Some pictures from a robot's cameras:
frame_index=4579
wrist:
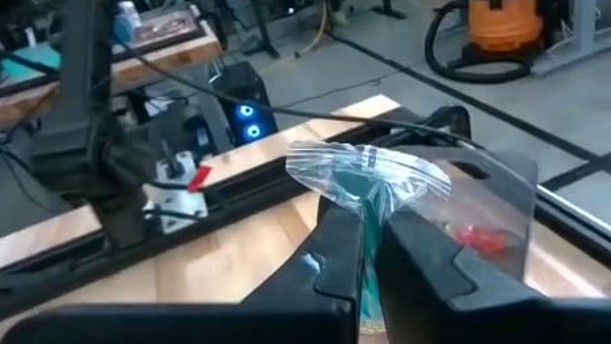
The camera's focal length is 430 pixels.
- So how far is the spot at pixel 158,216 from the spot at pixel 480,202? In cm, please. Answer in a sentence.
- I'd say 34.4 cm.
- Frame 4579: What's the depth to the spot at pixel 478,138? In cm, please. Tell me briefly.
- 201.7 cm, roughly.
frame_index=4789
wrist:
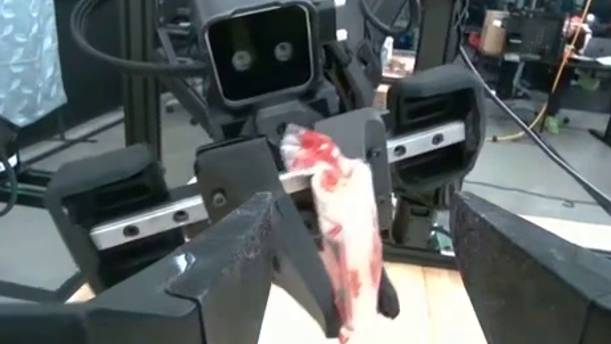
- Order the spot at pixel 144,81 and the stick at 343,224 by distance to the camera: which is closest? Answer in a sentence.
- That's the stick at 343,224.
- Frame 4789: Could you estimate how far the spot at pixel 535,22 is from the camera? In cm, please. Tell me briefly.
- About 337.5 cm from the camera.
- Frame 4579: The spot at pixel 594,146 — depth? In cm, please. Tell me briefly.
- Depth: 174.1 cm.
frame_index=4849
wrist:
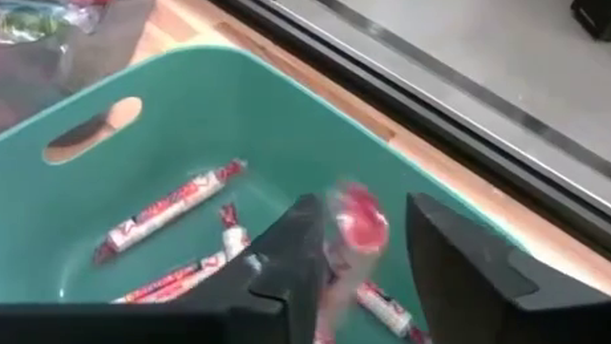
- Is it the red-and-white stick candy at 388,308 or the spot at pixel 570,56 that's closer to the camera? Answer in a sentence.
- The nearer one is the red-and-white stick candy at 388,308.
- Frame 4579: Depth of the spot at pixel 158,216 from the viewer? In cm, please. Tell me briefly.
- Maybe 50.2 cm.
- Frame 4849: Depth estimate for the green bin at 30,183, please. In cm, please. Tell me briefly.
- Roughly 18.7 cm.
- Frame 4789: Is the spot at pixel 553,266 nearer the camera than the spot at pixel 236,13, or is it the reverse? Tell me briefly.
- The spot at pixel 553,266, it seems.
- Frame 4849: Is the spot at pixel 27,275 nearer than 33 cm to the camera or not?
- yes
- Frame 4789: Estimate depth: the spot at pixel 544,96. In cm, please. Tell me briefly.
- 389.6 cm, roughly.
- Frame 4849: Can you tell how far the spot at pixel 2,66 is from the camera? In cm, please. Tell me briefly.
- Around 21.8 cm.
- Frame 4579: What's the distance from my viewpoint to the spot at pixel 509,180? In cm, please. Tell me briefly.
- 35.2 cm, roughly.
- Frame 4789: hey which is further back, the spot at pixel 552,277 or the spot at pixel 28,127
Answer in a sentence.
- The more distant is the spot at pixel 28,127.
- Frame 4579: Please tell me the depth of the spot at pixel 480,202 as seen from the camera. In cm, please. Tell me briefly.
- Roughly 38.2 cm.
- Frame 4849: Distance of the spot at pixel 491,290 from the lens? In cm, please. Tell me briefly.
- About 6.4 cm.
